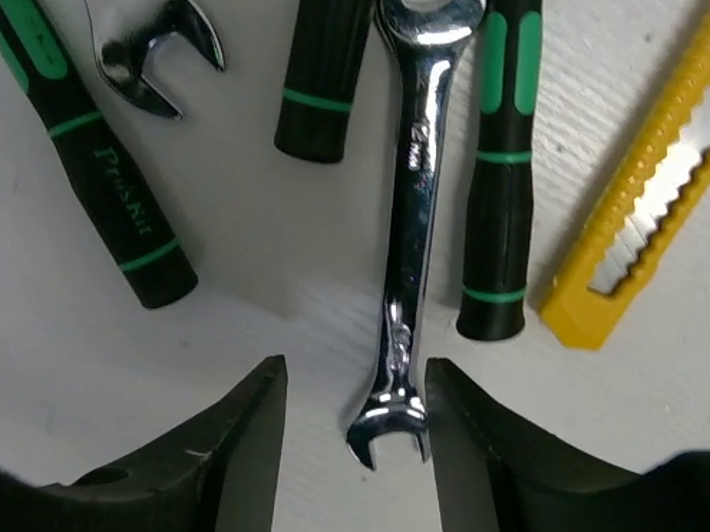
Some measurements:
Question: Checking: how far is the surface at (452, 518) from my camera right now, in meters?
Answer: It's roughly 0.105 meters from the lens.

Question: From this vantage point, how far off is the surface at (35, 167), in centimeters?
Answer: Somewhere near 14.5 centimeters.

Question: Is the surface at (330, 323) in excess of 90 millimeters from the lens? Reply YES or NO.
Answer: YES

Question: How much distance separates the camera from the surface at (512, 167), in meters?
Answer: Depth: 0.132 meters.

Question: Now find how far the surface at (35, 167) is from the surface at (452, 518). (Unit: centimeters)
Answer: approx 13.1 centimeters

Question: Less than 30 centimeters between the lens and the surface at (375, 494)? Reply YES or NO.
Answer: YES

